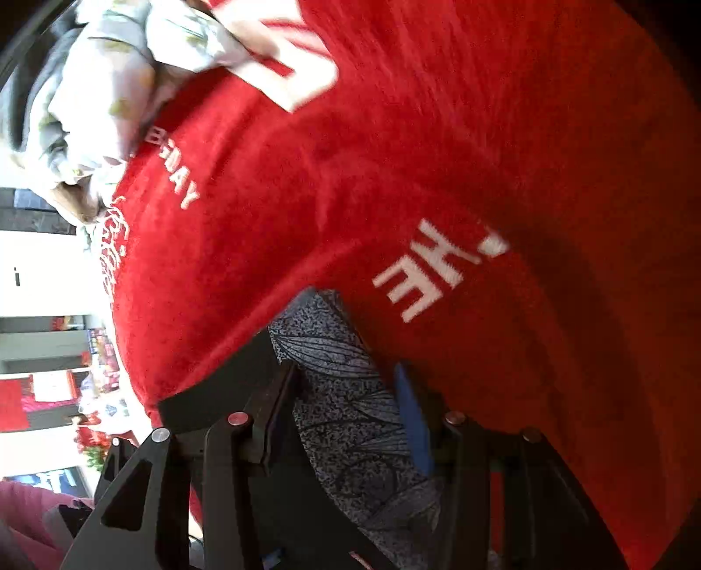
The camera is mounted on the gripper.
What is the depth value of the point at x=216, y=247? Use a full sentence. The point at x=216, y=247 is at a depth of 0.187 m.
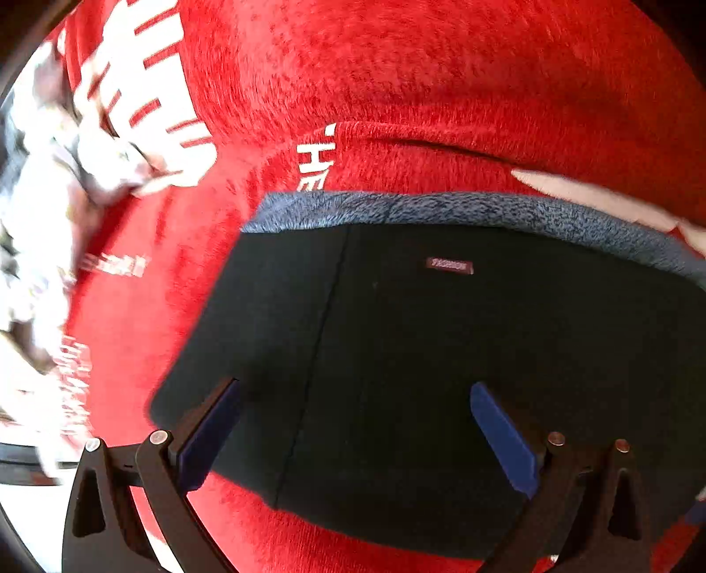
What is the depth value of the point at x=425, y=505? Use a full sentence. The point at x=425, y=505 is at a depth of 0.087 m.
